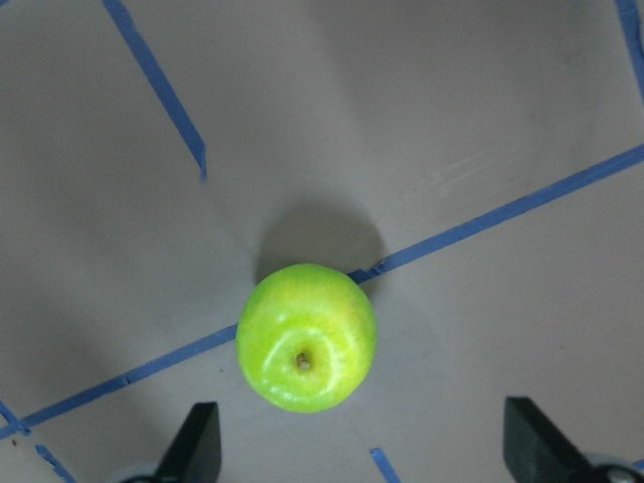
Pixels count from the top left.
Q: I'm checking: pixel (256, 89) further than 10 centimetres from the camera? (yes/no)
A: yes
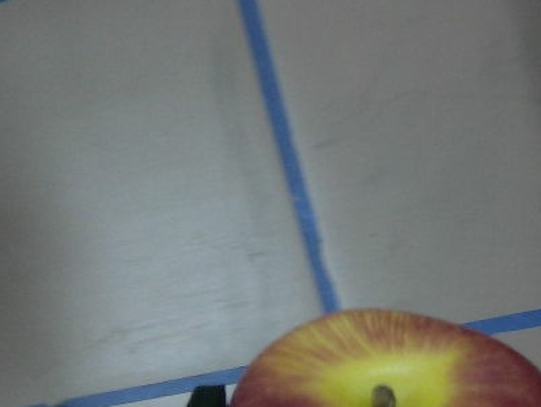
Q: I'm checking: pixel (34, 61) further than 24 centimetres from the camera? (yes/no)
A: yes
